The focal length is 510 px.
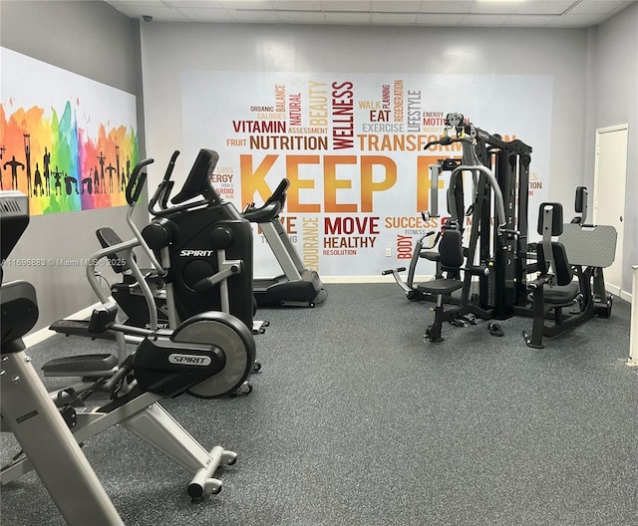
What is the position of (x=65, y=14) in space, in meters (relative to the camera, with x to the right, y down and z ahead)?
(-2.50, -2.45, 5.05)

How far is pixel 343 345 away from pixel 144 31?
5015mm

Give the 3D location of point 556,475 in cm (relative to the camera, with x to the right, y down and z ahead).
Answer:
(110, 98, 237)

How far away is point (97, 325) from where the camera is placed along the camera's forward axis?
2.25m

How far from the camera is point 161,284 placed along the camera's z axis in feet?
14.2

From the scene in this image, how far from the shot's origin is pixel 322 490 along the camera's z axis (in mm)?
2279

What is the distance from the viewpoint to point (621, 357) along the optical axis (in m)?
3.96

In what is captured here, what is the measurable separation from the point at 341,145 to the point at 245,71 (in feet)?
5.23

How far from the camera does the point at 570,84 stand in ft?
22.6

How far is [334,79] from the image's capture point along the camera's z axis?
680 cm

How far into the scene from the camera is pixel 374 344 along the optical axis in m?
4.42

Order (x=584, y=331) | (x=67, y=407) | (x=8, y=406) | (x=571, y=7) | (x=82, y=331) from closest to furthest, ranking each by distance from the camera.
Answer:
1. (x=8, y=406)
2. (x=67, y=407)
3. (x=82, y=331)
4. (x=584, y=331)
5. (x=571, y=7)

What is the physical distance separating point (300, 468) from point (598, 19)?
6.67 metres

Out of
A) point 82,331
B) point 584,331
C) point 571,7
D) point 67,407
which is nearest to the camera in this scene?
point 67,407

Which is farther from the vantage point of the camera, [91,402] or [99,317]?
[91,402]

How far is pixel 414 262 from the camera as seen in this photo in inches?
232

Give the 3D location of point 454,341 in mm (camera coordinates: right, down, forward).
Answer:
(1170, 678, 4441)

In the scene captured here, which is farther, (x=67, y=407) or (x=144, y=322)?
(x=144, y=322)

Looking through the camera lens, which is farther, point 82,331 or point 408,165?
point 408,165

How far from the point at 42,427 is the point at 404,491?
4.90 feet

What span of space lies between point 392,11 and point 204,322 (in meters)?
5.41

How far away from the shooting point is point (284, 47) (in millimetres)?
6730

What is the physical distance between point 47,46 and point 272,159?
115 inches
